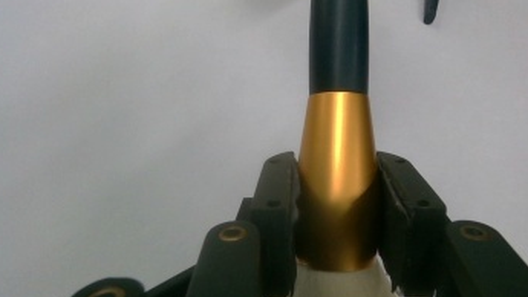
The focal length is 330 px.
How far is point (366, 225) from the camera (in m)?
0.078
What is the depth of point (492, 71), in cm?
27.0
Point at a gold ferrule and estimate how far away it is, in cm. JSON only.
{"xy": [335, 236], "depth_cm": 7.6}
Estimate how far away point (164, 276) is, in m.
0.155
